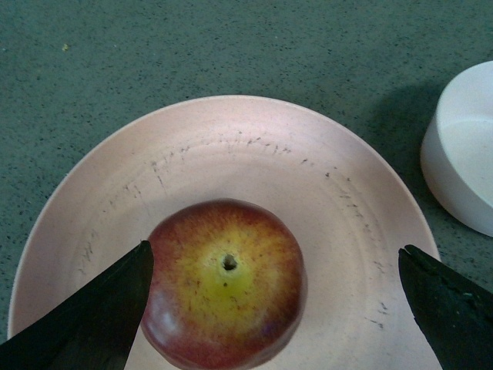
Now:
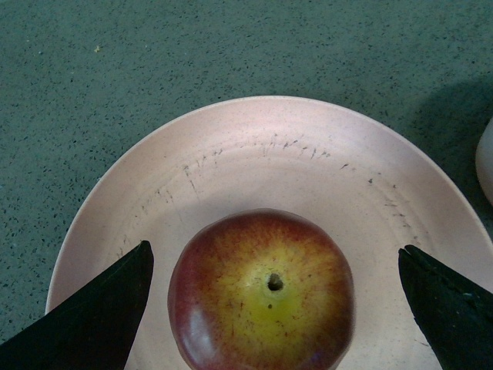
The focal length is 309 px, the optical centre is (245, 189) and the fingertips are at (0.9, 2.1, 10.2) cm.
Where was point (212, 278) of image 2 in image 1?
[172, 260]
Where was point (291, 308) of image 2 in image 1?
[244, 285]
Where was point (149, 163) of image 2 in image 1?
[116, 159]
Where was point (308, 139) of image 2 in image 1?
[270, 136]
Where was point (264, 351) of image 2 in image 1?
[218, 323]
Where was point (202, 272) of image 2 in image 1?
[162, 255]
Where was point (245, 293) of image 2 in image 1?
[201, 273]
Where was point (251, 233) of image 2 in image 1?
[208, 219]
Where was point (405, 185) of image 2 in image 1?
[358, 178]
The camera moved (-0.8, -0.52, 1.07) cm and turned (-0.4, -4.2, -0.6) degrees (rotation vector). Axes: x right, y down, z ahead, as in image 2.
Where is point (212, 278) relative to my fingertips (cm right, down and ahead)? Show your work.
Match in image 1: (172, 260)
Lens distortion: small
Without the rotation = (172, 260) rotated by (0.4, 4.2, 0.6) degrees = (195, 256)
Shift in y = 256 - 278 = -22 px
Pixels from centre = 256 - 189 = 67 px
Depth = (focal length * move down - pixels from centre * move ahead) / shift = (309 * (-0.52) - 67 * 1.07) / (-22) = (-160.68 - 71.69) / (-22) = -232.37 / (-22) = 10.6 cm
Right of the camera = (x - centre x) * depth / focal length = (212 - 245) * 10.6 / 309 = -1.1 cm
Down from the camera = (y - centre y) * depth / focal length = (278 - 189) * 10.6 / 309 = 3.1 cm
From the fingertips = (right, down, depth) - fingertips = (-1.1, 3.1, 10.6) - (0.9, 2.1, 10.2) = (-2.0, 1.0, 0.4) cm
Between the fingers? maybe
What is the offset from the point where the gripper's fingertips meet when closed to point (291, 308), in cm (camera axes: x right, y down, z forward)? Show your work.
Match in image 1: (244, 285)
Lens distortion: small
Without the rotation = (244, 285) rotated by (0.4, 4.2, 0.6) degrees = (266, 283)
Shift in x = 266 - 291 = -25 px
Pixels from centre = 266 - 245 = 21 px
Depth = (focal length * move right - pixels from centre * move ahead) / shift = (309 * (-0.8) - 21 * 1.07) / (-25) = (-247.2 - 22.47) / (-25) = -269.67 / (-25) = 10.8 cm
Right of the camera = (x - centre x) * depth / focal length = (291 - 245) * 10.8 / 309 = 1.6 cm
Down from the camera = (y - centre y) * depth / focal length = (308 - 189) * 10.8 / 309 = 4.2 cm
From the fingertips = (right, down, depth) - fingertips = (1.6, 4.2, 10.8) - (0.9, 2.1, 10.2) = (0.7, 2.1, 0.6) cm
Between the fingers? no
